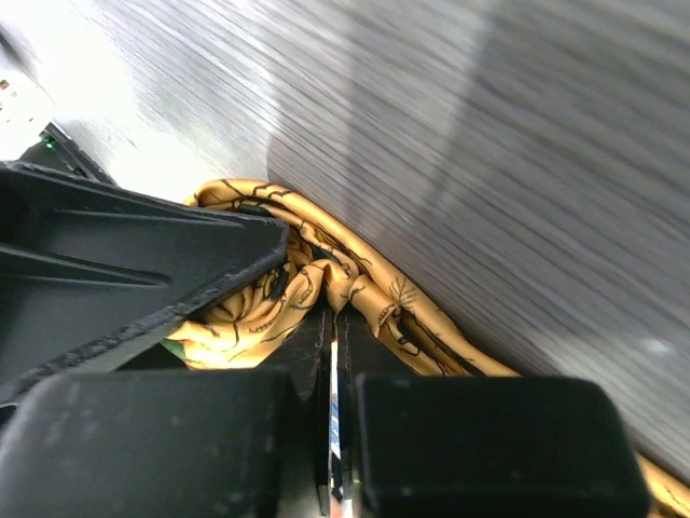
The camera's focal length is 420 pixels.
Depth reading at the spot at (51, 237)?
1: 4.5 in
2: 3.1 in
1
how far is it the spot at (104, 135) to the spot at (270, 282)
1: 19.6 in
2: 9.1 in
2
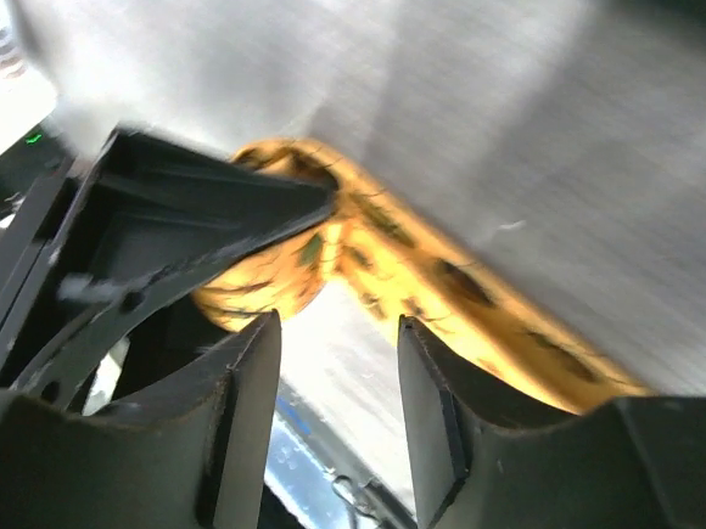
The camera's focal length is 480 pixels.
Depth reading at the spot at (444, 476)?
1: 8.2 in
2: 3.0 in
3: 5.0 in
2
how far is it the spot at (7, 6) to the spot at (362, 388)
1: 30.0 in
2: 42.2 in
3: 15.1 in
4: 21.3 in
3
